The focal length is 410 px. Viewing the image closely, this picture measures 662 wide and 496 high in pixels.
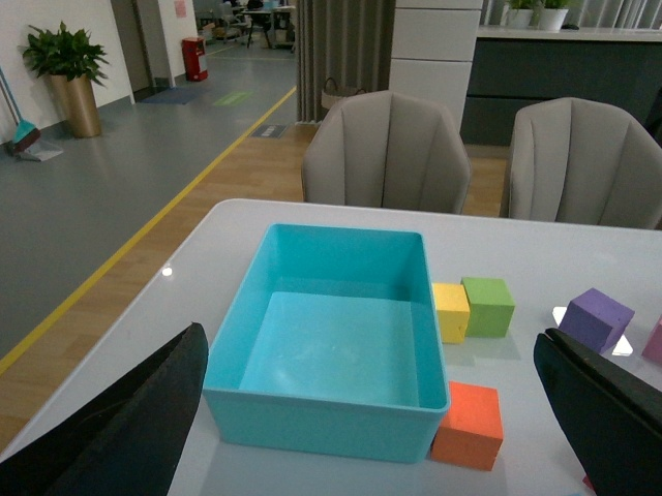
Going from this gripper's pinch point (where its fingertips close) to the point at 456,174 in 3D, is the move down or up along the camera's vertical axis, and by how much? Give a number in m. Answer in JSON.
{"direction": "up", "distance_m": 0.209}

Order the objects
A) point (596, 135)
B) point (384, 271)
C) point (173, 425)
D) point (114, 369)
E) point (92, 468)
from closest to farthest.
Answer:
point (92, 468), point (173, 425), point (114, 369), point (384, 271), point (596, 135)

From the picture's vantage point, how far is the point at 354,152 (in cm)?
100.7

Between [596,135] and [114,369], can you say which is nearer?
[114,369]

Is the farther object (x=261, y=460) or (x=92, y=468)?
(x=261, y=460)

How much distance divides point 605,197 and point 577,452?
1121 millimetres

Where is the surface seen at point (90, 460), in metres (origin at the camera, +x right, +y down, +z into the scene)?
(-0.035, 0.030, 0.060)

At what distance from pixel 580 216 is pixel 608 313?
1.861 feet

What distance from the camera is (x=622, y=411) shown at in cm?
7.4

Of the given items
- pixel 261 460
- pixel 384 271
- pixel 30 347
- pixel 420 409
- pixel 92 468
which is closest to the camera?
pixel 92 468

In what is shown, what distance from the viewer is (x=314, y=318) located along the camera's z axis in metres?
0.62

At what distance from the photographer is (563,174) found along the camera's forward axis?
3.260 ft

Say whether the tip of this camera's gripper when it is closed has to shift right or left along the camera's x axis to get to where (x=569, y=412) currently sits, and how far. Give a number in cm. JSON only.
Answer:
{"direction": "right", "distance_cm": 4.2}

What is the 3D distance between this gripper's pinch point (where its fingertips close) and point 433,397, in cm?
35.7

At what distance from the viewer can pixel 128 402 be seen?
0.234 feet

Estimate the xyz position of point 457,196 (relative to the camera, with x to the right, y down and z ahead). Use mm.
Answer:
(303, -136, 981)

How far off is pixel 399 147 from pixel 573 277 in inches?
18.90

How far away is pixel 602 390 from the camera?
78 millimetres

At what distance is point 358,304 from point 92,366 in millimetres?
381

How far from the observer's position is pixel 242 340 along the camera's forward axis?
1.712ft

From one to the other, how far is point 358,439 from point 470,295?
262mm

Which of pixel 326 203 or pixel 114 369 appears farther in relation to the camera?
pixel 326 203

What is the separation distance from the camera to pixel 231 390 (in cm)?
38.3

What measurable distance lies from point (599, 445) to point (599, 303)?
57.1cm

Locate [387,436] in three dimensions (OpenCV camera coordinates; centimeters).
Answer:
(5.5, 17.7, 39.8)

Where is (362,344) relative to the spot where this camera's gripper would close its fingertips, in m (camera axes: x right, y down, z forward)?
(0.036, 0.105, 0.473)

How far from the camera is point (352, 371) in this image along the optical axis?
53.5 cm
